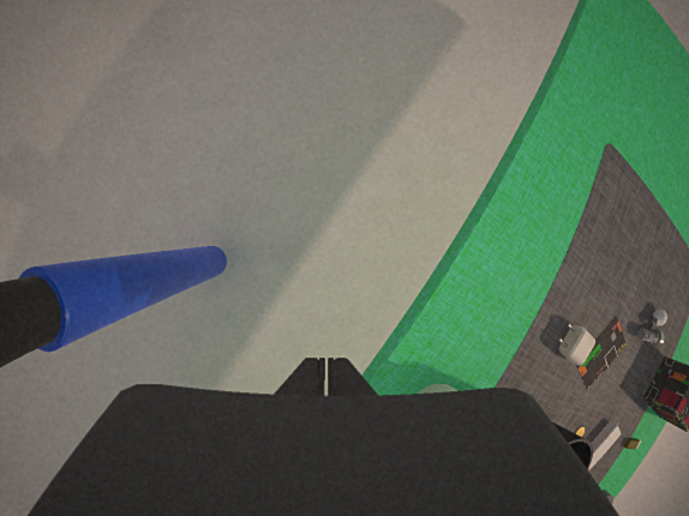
Query: How far does the card seen at (603, 353) lie from the point of view of this shot, in m?
Result: The distance from the camera to the card seen at (603, 353) is 0.340 meters.
Query: How far does the block seen at (604, 441) lie from the point of view of this shot, in m?
Result: The distance from the camera to the block seen at (604, 441) is 0.335 meters.
Query: How far does the box seen at (676, 393) lie from the point of view of this shot, in m?
Result: The distance from the camera to the box seen at (676, 393) is 0.307 meters.
Query: How far does the surface at (359, 366) lie from the point of view of this shot, in m?
Result: The distance from the camera to the surface at (359, 366) is 1.017 meters.
Query: How far does the bolt seen at (651, 336) lie from the point of view of this shot, in m?
Result: The distance from the camera to the bolt seen at (651, 336) is 0.329 meters.
